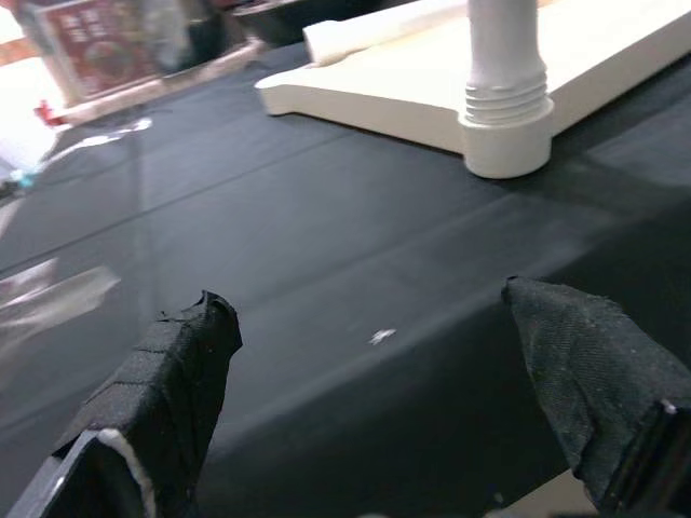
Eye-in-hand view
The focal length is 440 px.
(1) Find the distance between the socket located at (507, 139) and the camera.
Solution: ~246 mm
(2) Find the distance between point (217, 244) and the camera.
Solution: ~291 mm
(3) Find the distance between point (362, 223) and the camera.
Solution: ~265 mm
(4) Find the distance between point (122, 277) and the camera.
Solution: ~287 mm
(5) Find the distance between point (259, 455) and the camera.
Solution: ~164 mm
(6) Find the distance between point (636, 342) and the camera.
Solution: ~68 mm
